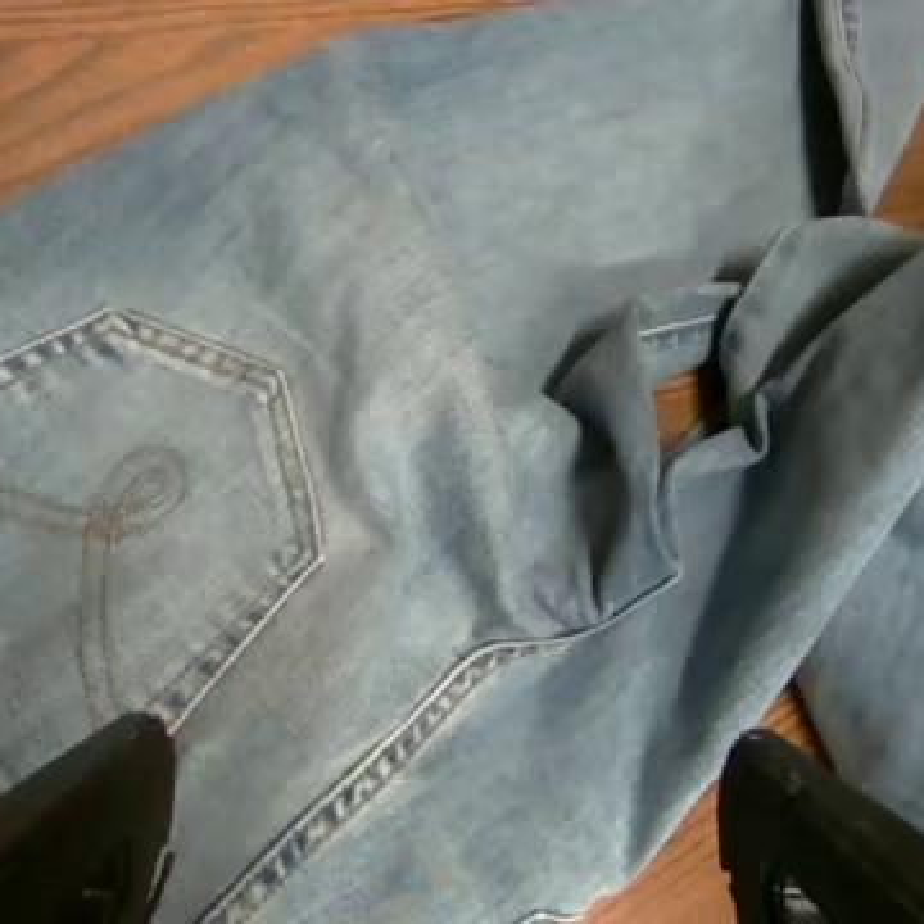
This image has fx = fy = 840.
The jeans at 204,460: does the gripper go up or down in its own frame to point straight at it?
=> down
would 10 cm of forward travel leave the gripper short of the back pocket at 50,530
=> yes
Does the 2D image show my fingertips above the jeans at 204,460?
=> no
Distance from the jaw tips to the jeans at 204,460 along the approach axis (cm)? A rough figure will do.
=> 19 cm
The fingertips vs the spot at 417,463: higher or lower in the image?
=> lower
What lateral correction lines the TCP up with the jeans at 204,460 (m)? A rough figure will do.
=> 0.09 m to the left
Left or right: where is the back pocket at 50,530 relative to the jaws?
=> left
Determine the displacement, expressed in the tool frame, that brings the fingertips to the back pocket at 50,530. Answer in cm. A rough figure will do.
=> 13 cm to the left / 6 cm down / 16 cm forward
